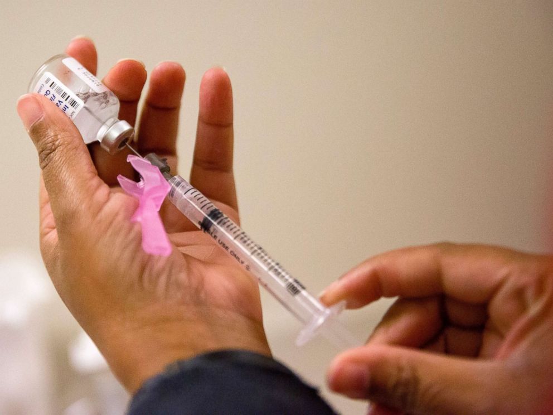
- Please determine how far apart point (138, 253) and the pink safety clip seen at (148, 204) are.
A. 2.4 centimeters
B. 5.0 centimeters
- A.
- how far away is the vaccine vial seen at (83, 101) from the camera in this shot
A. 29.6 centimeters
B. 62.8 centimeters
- A.
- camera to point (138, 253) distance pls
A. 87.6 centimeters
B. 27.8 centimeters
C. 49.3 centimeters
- B.
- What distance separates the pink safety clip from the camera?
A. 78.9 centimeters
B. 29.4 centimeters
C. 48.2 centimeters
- B.
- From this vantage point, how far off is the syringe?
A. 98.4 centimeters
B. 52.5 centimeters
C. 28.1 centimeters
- C.
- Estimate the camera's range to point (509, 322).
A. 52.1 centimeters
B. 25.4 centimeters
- B.
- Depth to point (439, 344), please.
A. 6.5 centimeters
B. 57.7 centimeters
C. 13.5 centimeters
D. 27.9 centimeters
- D.
